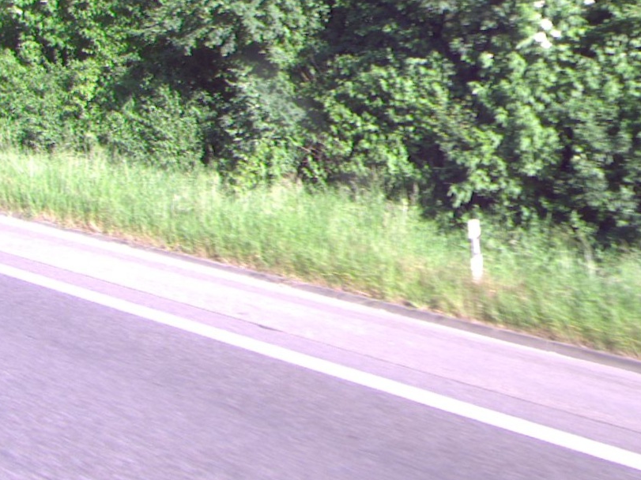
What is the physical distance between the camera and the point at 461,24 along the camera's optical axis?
13.1 m

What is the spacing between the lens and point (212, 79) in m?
19.0

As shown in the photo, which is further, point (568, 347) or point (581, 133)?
point (581, 133)

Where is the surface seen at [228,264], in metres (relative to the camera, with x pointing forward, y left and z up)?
(11.54, 1.26, -0.33)

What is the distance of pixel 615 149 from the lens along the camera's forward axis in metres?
10.8

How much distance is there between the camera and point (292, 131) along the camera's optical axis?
15.7 m

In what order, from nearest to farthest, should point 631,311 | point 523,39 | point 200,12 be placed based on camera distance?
point 631,311
point 523,39
point 200,12

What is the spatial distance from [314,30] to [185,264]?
20.8 ft

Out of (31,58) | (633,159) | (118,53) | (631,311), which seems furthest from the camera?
(31,58)

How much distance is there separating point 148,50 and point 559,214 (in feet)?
38.4

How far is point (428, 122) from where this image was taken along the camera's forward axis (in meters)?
13.6

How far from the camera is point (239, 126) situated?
16.4 meters

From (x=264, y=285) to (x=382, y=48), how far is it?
20.5 ft

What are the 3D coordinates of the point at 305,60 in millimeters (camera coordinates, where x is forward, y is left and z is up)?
(15874, 272, 3503)

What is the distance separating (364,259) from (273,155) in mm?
6182

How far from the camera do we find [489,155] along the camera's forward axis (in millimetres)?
12289

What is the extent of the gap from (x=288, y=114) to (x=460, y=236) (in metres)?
4.65

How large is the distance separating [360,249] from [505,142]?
11.6 feet

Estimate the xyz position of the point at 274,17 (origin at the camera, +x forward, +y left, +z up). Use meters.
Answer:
(15.29, 0.86, 4.17)

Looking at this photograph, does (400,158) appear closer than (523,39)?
No

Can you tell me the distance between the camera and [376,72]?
13.7m

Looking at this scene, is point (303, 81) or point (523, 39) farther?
point (303, 81)

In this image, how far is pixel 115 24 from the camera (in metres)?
19.7
